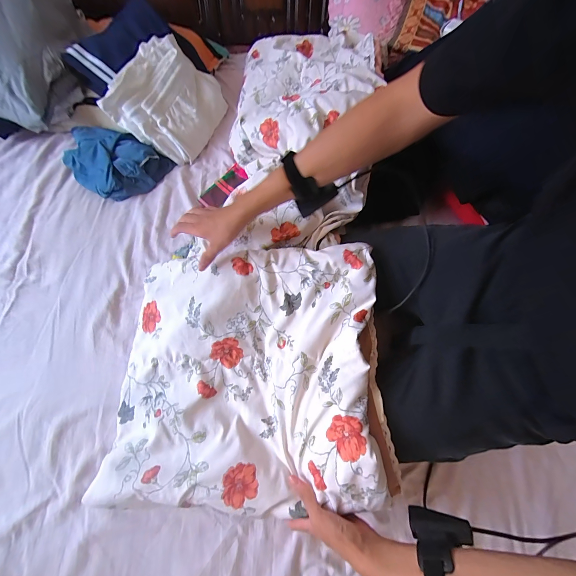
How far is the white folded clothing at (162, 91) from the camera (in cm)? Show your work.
Edges: (122, 67), (210, 138)
Physical size ≈ 28.0 cm
Size in pixels = √((210 − 122)² + (138 − 67)²) = 113 px
Focal length ≈ 270 px
Depth = focal length × physical size / size in pixels = 270 × 28.0 / 113 = 66.9 cm
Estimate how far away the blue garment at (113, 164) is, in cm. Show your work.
Edges: (72, 130), (163, 178)
Physical size ≈ 25.1 cm
Size in pixels = √((163 − 72)² + (178 − 130)²) = 103 px
Depth = focal length × physical size / size in pixels = 270 × 25.1 / 103 = 65.8 cm
